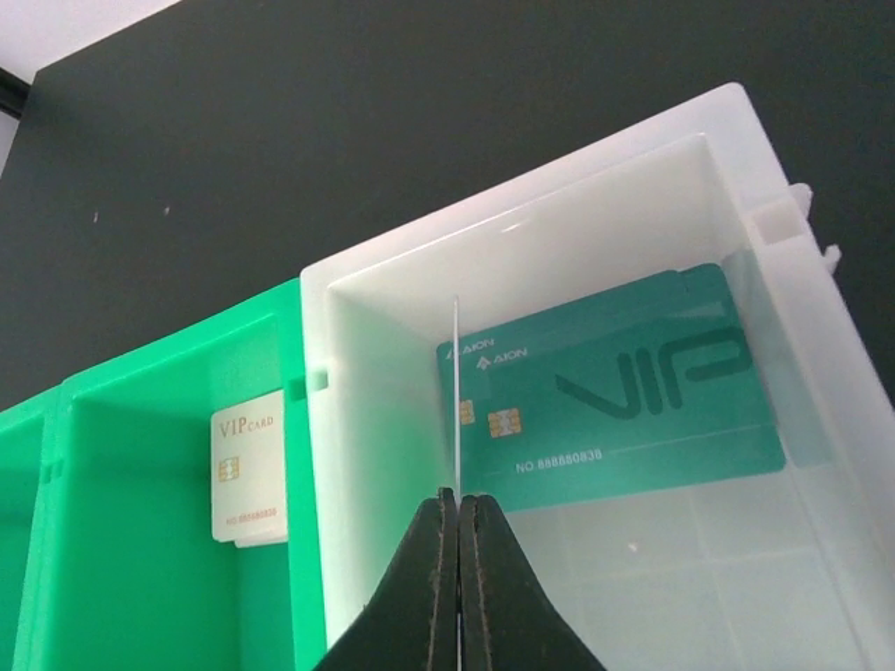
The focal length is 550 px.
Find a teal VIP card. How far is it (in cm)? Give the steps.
Position in the image: (617, 392)
Edges: (461, 414), (754, 365)
Size in the image = sqrt((754 - 461)^2 + (414 - 365)^2) = 297 px
Actual size ≈ 8.8 cm
Depth = focal length * actual size / size in the image = 550 * 8.8 / 297 = 16.3 cm
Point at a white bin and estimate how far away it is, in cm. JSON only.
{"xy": [760, 572], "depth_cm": 15.3}
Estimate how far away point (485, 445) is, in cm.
17.8
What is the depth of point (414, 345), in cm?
18.2
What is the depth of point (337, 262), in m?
0.153
